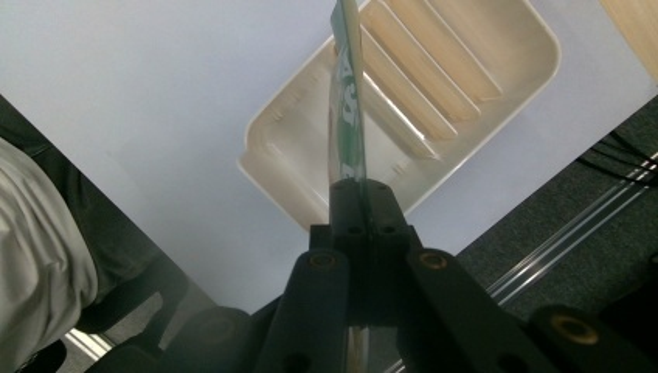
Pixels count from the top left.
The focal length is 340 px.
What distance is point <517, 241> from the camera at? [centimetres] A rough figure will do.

About 113 centimeters.

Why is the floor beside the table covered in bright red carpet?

The floor isn't bright red; it is dark grey.

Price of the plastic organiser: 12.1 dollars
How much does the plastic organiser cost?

The plastic organiser costs 12.1 dollars.

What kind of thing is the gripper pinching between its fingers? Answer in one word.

Packet

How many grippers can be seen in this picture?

Just one

